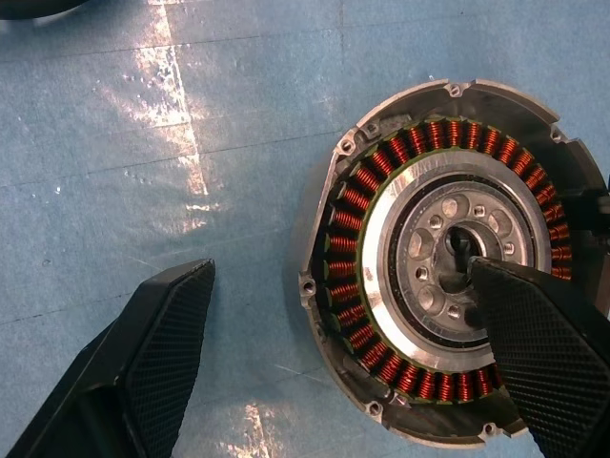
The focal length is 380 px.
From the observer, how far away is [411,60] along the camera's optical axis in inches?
5.66

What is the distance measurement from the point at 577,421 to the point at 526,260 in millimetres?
54

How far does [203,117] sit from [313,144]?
37 millimetres

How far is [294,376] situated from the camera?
0.123 meters

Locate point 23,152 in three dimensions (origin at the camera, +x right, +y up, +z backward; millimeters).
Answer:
(-76, 21, -102)

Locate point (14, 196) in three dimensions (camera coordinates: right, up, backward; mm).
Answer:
(-77, 9, -101)

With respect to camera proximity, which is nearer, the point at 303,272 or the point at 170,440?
the point at 170,440

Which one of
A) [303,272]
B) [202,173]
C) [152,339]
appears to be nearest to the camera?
[152,339]

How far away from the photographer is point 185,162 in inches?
4.53

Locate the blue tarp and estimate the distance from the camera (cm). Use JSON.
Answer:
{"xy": [172, 86], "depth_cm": 11.4}

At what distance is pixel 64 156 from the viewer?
0.105 m

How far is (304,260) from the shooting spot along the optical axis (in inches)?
3.69

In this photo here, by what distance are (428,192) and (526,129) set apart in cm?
4.1

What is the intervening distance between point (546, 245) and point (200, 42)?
122 millimetres

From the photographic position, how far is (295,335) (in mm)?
123

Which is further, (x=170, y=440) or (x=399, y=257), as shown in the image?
(x=399, y=257)

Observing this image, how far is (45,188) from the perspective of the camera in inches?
4.05

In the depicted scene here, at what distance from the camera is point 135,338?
0.208ft
